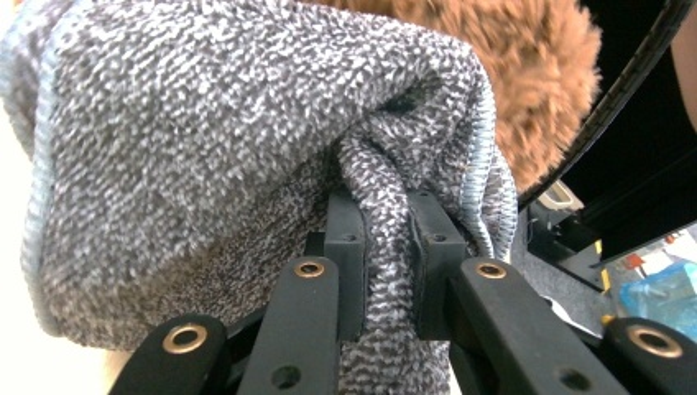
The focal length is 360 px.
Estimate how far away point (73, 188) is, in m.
0.089
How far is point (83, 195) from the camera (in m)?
0.089
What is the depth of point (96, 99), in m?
0.082
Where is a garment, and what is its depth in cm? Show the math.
Pixel: (247, 148)
Endpoints: (30, 197), (515, 197)
Size in pixels = 515 - 30 = 485 px
Real size ≈ 13.0 cm
Distance = focal length × real size / size in pixels = 360 × 13.0 / 485 = 9.6 cm
